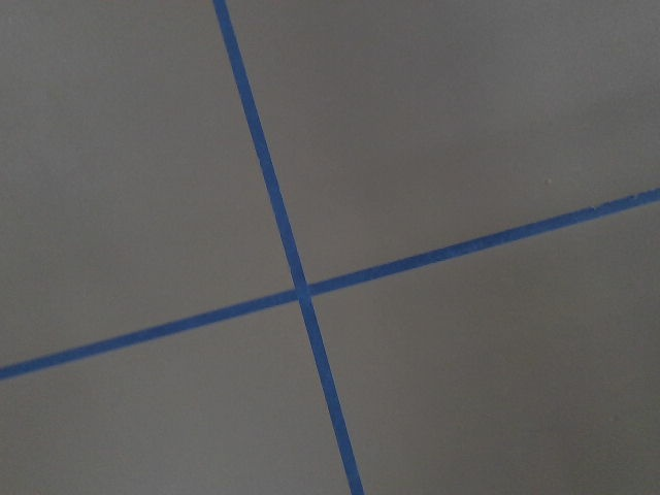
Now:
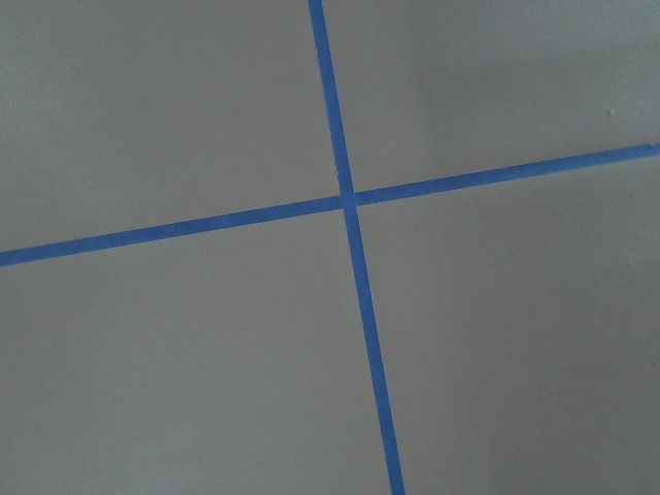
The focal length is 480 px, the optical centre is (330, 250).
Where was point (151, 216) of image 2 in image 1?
[125, 323]
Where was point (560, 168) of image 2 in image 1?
[503, 241]
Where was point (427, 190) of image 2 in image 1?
[375, 275]
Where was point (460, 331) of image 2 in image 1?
[420, 405]
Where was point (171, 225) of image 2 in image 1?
[144, 330]
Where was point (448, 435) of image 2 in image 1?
out of view
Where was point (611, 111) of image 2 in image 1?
[548, 181]
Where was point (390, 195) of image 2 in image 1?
[341, 283]
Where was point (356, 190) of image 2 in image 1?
[308, 282]
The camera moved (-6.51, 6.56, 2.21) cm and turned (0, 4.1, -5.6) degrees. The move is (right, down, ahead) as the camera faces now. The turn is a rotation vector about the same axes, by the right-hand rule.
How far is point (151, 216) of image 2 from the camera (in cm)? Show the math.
In image 1: (125, 323)
Lens distortion: small
With the camera's turn undone = (125, 323) rotated by (0, -4.1, 5.6) degrees = (77, 303)
Disparity in y = 303 − 216 = 87 px
Pixels from centre = 303 − 250 = 53 px
Depth = (focal length × move down − pixels from centre × move ahead) ÷ disparity = (480 × 6.56 − 53 × 2.21) ÷ 87 = (3148.8 − 117.13) ÷ 87 = 3031.67 ÷ 87 = 34.8 cm
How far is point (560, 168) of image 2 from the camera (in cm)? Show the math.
In image 1: (503, 241)
Lens distortion: small
With the camera's turn undone = (503, 241) rotated by (0, -4.1, 5.6) degrees = (465, 256)
Disparity in x = 465 − 560 = -95 px
Pixels from centre = 465 − 330 = 135 px
Depth = (focal length × move right − pixels from centre × move ahead) ÷ disparity = (480 × (-6.51) − 135 × 2.21) ÷ (-95) = (-3124.8 − 298.35) ÷ (-95) = -3423.15 ÷ (-95) = 36.0 cm
